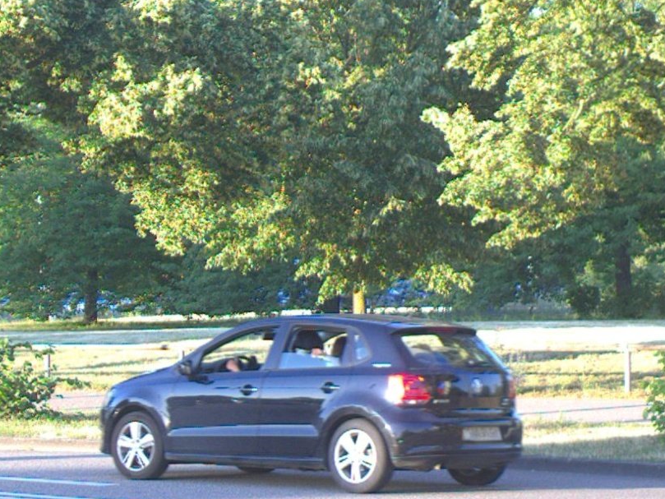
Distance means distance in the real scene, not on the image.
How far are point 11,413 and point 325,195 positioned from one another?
747 centimetres

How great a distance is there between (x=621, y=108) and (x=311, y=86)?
586cm

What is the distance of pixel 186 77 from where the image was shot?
32.1 m

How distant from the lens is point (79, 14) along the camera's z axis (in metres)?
31.7

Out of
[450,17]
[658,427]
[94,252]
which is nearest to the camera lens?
[658,427]

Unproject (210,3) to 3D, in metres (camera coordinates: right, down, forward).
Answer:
(-1.40, -2.80, 32.25)

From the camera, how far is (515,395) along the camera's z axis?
21.9 meters

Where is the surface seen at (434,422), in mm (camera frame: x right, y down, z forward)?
(790, 1337, 21971)

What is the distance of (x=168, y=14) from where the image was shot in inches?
1252

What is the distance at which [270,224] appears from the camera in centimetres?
4142

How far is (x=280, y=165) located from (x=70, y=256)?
151ft

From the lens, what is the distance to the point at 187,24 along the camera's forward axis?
31973 mm

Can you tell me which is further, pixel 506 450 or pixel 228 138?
pixel 228 138

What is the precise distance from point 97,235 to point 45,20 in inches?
1843

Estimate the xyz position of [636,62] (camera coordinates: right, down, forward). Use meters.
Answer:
(2.88, -1.77, 27.00)

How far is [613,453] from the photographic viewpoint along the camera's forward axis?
26.0 meters

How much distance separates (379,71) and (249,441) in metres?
18.1

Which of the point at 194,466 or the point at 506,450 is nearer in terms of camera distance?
the point at 506,450

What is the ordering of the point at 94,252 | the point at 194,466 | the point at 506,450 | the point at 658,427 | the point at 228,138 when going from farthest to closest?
1. the point at 94,252
2. the point at 228,138
3. the point at 658,427
4. the point at 194,466
5. the point at 506,450

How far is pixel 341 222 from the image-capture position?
38.5m

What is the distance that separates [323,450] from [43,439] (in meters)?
7.70

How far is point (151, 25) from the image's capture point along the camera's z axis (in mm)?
32369
